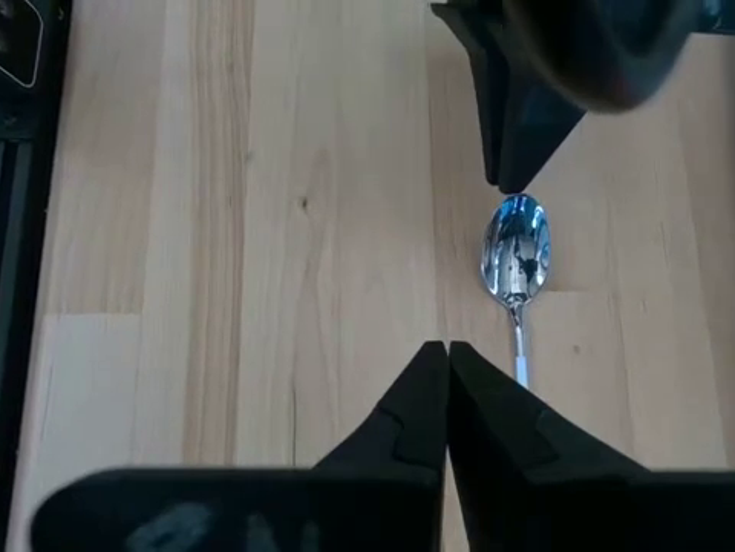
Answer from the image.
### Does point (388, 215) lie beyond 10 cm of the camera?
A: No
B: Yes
B

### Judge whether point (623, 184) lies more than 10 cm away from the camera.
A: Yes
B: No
A

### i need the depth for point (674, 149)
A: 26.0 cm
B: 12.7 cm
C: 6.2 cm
A

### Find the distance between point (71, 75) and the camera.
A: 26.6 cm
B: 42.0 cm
A

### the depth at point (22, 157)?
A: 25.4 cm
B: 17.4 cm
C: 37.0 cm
A

